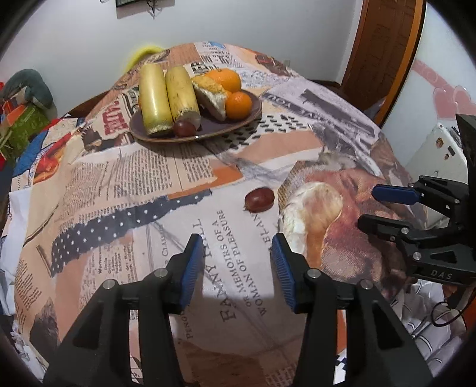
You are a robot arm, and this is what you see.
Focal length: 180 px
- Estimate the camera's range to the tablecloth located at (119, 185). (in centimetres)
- Estimated at 16 cm.
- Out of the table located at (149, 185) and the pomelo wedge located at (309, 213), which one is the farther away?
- That's the table.
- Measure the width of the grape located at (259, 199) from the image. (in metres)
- About 0.03 m.
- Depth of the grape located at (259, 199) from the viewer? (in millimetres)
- Depth: 153 mm.
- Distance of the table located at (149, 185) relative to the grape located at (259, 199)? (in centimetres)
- That's roughly 11 cm.
